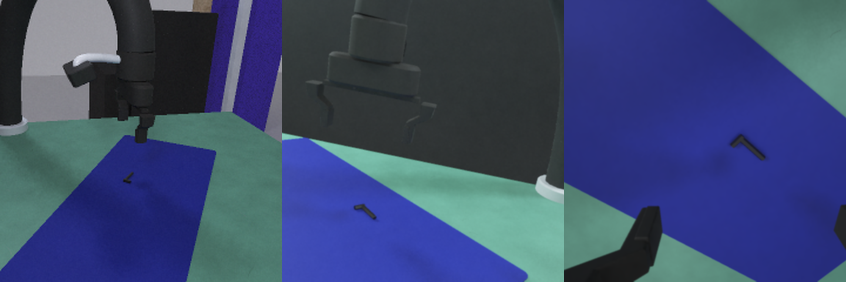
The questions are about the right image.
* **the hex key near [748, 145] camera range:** 22.5 centimeters
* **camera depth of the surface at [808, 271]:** 29.9 centimeters
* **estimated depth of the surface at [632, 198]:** 26.5 centimeters
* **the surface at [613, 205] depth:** 27.0 centimeters
